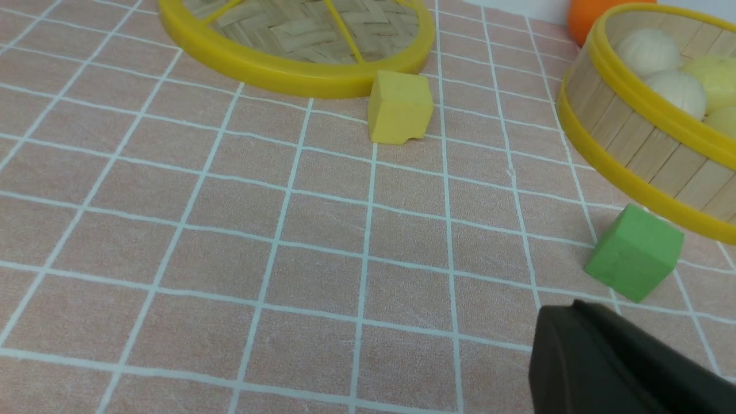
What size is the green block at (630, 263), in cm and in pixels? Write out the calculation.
True span: about 4.7 cm
Edges: (614, 289), (658, 219)
Apparent span = sqrt((658 - 614)^2 + (289 - 219)^2) = 83 px
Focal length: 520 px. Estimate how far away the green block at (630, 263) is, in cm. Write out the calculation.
Depth = focal length * true span / apparent span = 520 * 4.7 / 83 = 29.4 cm
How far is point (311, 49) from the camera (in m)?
0.371
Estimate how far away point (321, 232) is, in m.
0.284
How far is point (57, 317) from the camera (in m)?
0.221
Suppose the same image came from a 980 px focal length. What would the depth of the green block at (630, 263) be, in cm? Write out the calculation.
Depth = focal length * true span / apparent span = 980 * 4.7 / 83 = 55.5 cm
